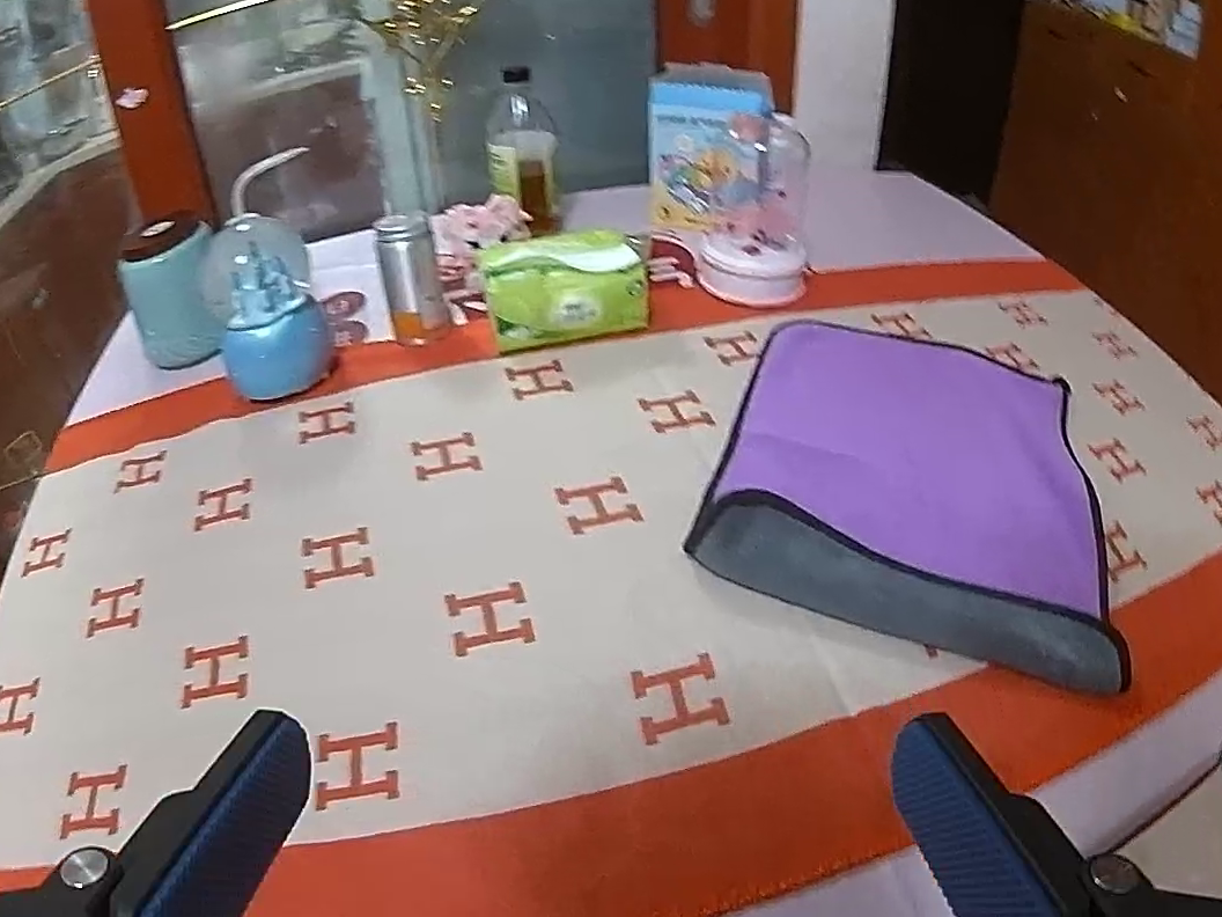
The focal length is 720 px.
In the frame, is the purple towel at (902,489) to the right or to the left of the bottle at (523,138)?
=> Right
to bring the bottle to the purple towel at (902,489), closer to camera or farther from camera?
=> Closer
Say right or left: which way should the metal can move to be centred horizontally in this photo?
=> Right
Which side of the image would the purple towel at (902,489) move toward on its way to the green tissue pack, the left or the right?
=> Left
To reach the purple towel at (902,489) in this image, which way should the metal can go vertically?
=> Down
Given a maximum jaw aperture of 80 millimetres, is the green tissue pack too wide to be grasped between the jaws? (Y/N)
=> Y
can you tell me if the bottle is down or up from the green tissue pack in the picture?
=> Up
